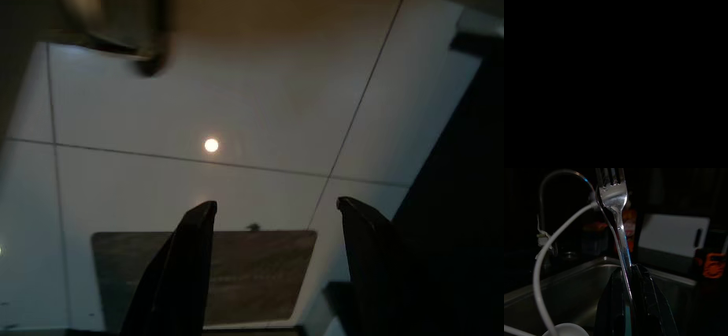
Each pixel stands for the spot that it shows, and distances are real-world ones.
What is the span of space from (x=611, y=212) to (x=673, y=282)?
444 mm

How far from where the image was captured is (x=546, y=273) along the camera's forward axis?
474mm

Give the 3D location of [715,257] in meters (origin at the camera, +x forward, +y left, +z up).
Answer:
(0.499, -0.342, -0.019)

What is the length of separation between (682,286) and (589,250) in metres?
0.389

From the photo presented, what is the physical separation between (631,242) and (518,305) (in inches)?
18.40

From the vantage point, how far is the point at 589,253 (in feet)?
2.117

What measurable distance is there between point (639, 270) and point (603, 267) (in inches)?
20.75

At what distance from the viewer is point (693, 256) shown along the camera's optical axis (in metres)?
0.658

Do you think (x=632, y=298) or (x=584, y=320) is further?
(x=584, y=320)

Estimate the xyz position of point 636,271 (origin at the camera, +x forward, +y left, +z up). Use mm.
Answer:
(91, -12, -12)

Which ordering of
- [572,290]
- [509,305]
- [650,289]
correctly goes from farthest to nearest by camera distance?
1. [572,290]
2. [509,305]
3. [650,289]

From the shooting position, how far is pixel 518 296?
37.1 cm

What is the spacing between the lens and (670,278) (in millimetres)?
504

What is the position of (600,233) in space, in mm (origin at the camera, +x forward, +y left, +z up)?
(628, 67, 80)

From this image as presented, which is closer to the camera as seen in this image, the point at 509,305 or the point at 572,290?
the point at 509,305

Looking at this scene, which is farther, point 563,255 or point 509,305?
point 563,255

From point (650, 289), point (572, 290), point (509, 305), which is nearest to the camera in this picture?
point (650, 289)

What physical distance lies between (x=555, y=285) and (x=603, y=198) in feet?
1.343

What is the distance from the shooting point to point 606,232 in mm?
655

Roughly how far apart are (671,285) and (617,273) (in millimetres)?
455

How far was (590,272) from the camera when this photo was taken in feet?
1.835

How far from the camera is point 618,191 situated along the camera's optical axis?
117 mm

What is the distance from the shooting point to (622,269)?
0.323ft
